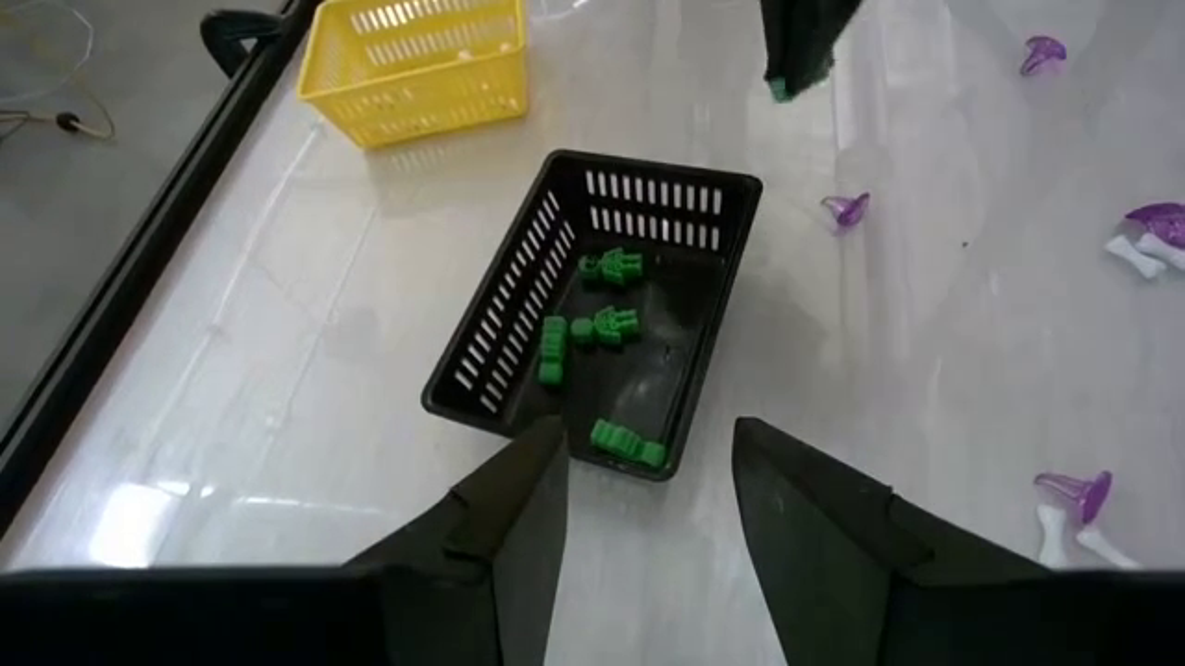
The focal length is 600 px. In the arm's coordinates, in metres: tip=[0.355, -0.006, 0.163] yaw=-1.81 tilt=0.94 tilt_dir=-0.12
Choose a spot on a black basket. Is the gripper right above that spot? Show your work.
Black basket: at (669, 211)
Going straight down, the gripper lands at: (686, 602)
Gap right in the image ≈ 0.007 m (as if seen from straight overhead; perspective puts the point's pixel left of the landing spot)
Gap up in the image ≈ 0.184 m
Image right, in the arm's axes = (cos(yaw), sin(yaw)) = (cos(-1.81), sin(-1.81)) = (-0.237, -0.972)
Image up, in the arm's axes = (-sin(yaw), cos(yaw)) = (0.972, -0.237)
Move = gap right * image right + gap up * image up = 0.007 * (-0.237, -0.972) + 0.184 * (0.972, -0.237) = (0.177, -0.050) m
Goal = tip + move = (0.355, -0.006) + (0.177, -0.050) = (0.532, -0.056) m
Length of the move = sqrt(0.177^2 + (-0.050)^2) = 0.184 m
Lined up (within 0.02 m)? 0.184 >= 0.02, so no
